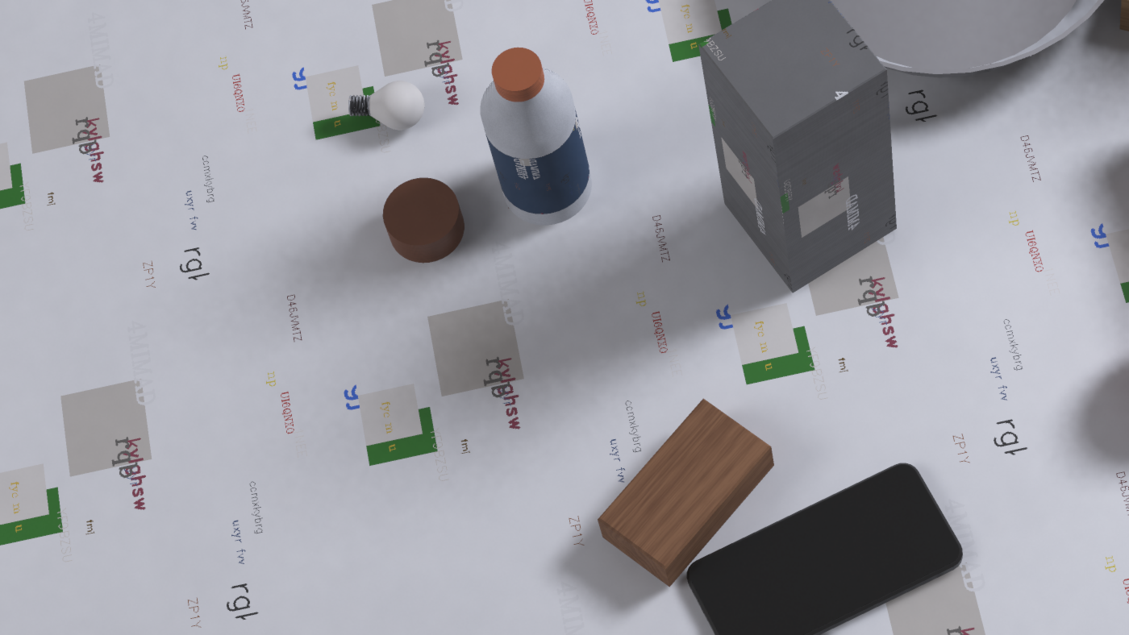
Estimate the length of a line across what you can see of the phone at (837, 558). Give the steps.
True size: about 15.2 cm
Edges: (708, 621), (940, 509)
Size in the image = sqrt((940 - 708)^2 + (621 - 509)^2) = 258 px
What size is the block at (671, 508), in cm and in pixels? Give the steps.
True size: about 10.2 cm
Edges: (630, 557), (742, 426)
Size in the image = sqrt((742 - 630)^2 + (557 - 426)^2) = 172 px
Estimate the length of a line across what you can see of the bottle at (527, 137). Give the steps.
True size: about 5.6 cm
Edges: (489, 148), (578, 123)
Size in the image = sqrt((578 - 489)^2 + (148 - 123)^2) = 92 px
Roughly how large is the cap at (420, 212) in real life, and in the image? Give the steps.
True size: about 5.4 cm
Edges: (410, 180), (436, 260)
Size in the image = sqrt((436 - 410)^2 + (260 - 180)^2) = 84 px
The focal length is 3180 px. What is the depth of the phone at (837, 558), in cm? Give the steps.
Depth = focal length * true size / size in the image = 3180 * 15.2 / 258 = 187.3 cm
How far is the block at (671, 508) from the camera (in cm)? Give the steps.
Depth = focal length * true size / size in the image = 3180 * 10.2 / 172 = 188.6 cm
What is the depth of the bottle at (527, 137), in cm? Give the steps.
Depth = focal length * true size / size in the image = 3180 * 5.6 / 92 = 193.6 cm
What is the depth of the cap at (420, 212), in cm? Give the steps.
Depth = focal length * true size / size in the image = 3180 * 5.4 / 84 = 204.4 cm
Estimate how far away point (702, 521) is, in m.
1.86
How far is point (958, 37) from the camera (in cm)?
201.3
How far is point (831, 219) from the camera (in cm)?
190.1
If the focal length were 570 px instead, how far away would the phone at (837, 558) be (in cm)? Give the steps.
Depth = focal length * true size / size in the image = 570 * 15.2 / 258 = 33.6 cm
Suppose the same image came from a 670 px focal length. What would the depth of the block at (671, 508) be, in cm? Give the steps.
Depth = focal length * true size / size in the image = 670 * 10.2 / 172 = 39.7 cm
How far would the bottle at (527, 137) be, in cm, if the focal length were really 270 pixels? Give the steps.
Depth = focal length * true size / size in the image = 270 * 5.6 / 92 = 16.4 cm
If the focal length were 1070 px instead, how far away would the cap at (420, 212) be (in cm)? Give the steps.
Depth = focal length * true size / size in the image = 1070 * 5.4 / 84 = 68.8 cm
